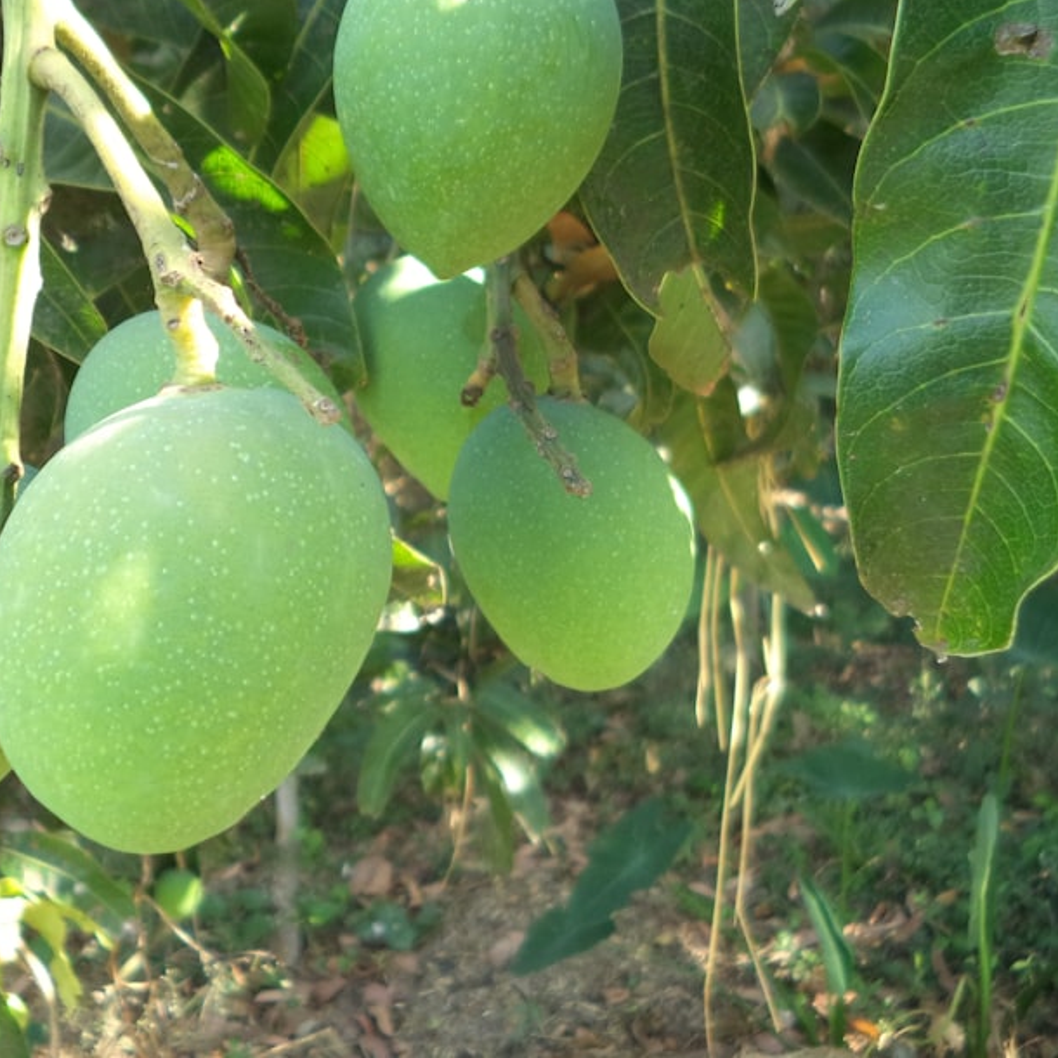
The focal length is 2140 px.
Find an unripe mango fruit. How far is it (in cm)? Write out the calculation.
Location: (181, 613)
Edge pixels: (66, 821), (295, 401)
Span in pixels = √((295 - 66)² + (821 - 401)²) = 478 px
Real span ≈ 9.1 cm
Distance = focal length · real span / span in pixels = 2140 · 9.1 / 478 = 40.7 cm
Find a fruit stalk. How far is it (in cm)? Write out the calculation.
Location: (170, 247)
Edge pixels: (42, 52), (320, 420)
Span in pixels = √((320 - 42)² + (420 - 52)²) = 461 px
Real span ≈ 9.1 cm
Distance = focal length · real span / span in pixels = 2140 · 9.1 / 461 = 42.2 cm
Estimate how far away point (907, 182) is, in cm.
42.4
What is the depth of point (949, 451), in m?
0.427
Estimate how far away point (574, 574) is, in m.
0.570
